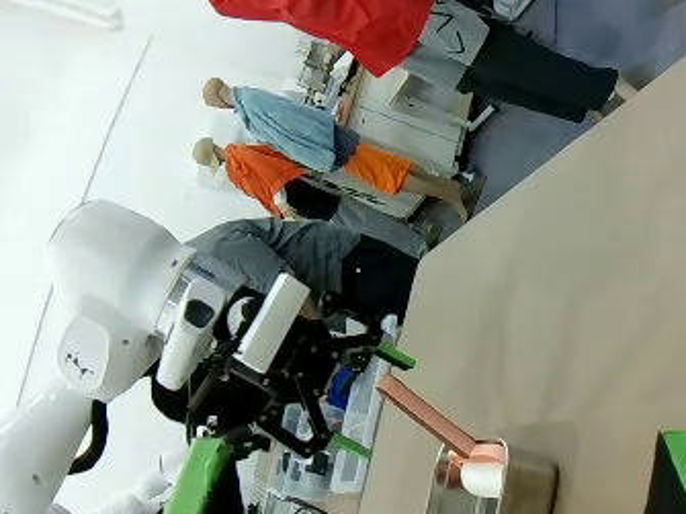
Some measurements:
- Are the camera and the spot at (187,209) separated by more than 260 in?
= no
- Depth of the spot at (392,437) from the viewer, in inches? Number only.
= 46.1
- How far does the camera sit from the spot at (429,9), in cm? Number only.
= 221.1
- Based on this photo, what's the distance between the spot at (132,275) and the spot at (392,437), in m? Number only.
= 0.662
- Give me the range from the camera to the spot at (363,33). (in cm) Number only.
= 219.6
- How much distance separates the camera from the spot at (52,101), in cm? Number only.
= 372.1
